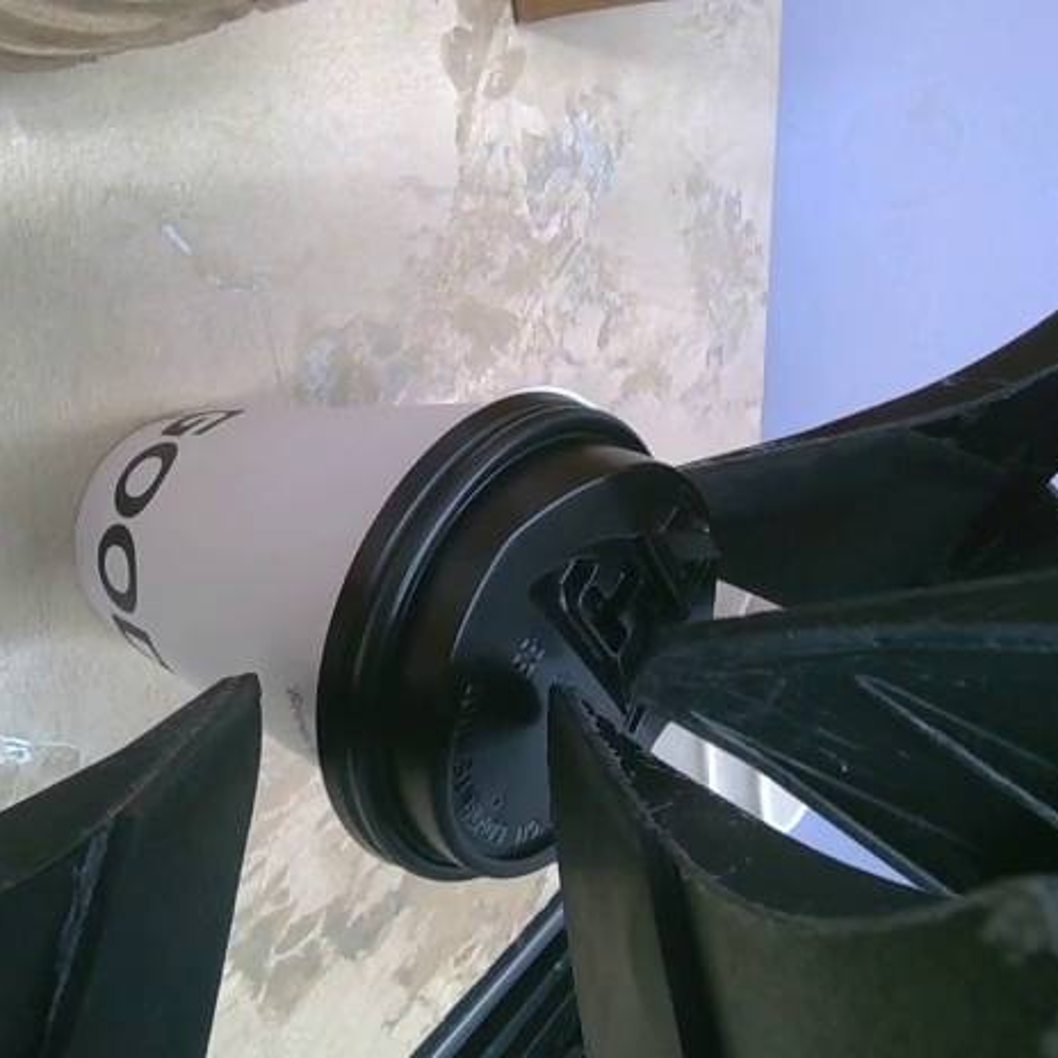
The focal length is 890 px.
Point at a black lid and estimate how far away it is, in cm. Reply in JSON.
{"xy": [518, 568], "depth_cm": 13.3}
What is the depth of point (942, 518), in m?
0.188
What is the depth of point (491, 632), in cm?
13.2
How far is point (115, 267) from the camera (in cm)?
20.6
